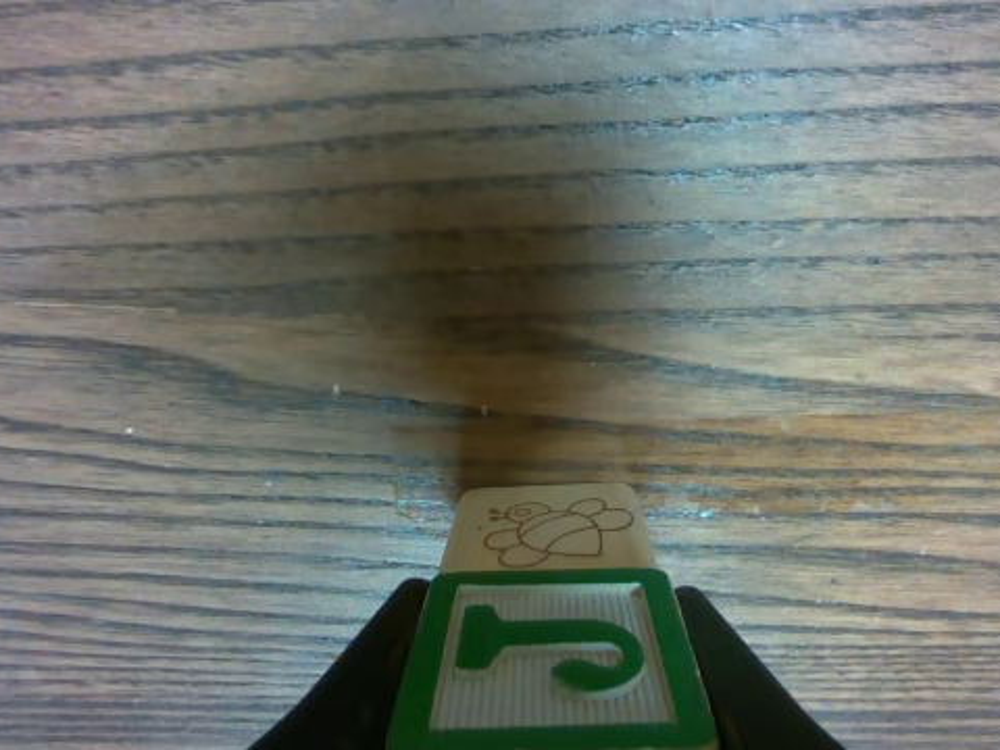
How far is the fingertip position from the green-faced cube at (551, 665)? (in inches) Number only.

1.1

